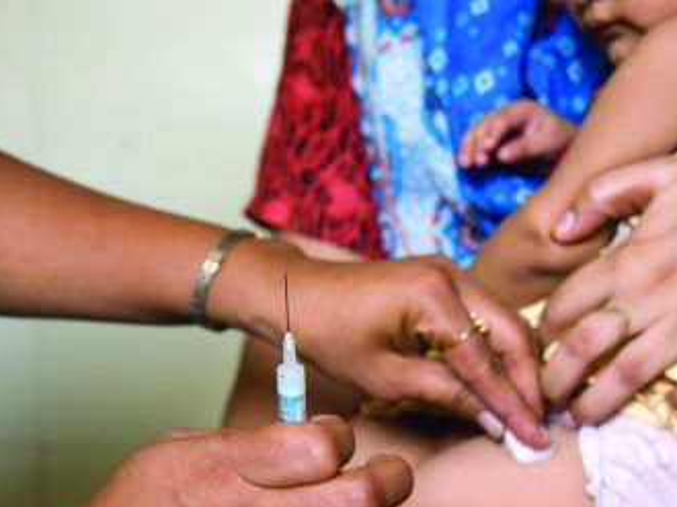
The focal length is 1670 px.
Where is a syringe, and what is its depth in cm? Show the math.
Pixel: (290, 376)
Edge pixels: (286, 274), (294, 421)
Size in the image = √((294 − 286)² + (421 − 274)²) = 147 px
True size ≈ 5.3 cm
Distance = focal length × true size / size in the image = 1670 × 5.3 / 147 = 60.2 cm
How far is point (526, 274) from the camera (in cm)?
79.0
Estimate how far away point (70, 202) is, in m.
0.755
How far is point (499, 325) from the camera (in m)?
0.710
